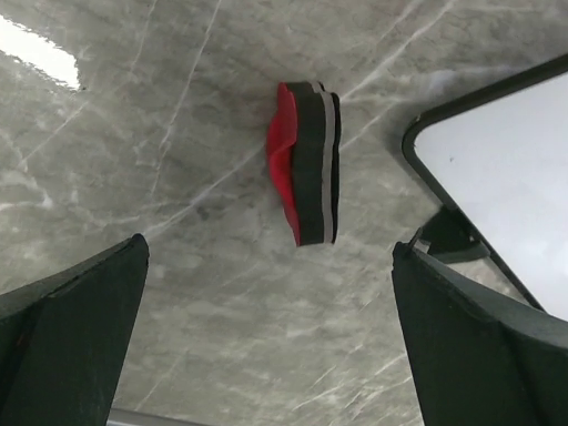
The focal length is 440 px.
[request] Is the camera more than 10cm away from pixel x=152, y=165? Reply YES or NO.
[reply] YES
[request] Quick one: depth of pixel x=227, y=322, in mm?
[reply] Estimated at 259mm.
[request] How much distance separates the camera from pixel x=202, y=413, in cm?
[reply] It's roughly 29.5cm from the lens.
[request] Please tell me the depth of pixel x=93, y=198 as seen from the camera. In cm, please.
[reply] 20.0cm from the camera.
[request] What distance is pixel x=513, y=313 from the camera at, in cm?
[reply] 8.7cm, roughly.
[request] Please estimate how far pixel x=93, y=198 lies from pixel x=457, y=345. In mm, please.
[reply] I'd say 168mm.
